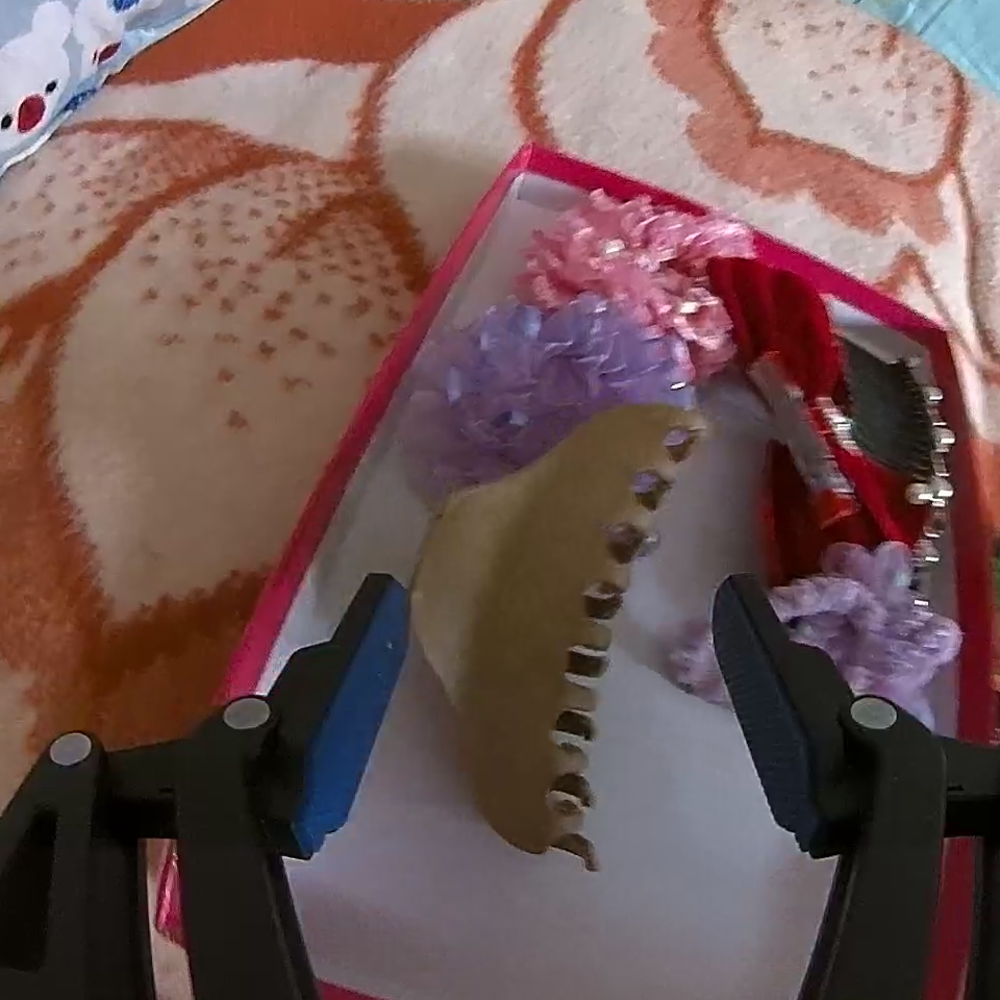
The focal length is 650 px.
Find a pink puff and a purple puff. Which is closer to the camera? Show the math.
Pink puff: at (632, 253), depth ≈ 21.6 cm
Purple puff: at (499, 390), depth ≈ 17.3 cm
Comparison: 17.3 < 21.6
Closer: purple puff
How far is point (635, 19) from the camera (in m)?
0.36
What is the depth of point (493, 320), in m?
0.18
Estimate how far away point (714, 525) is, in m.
0.20
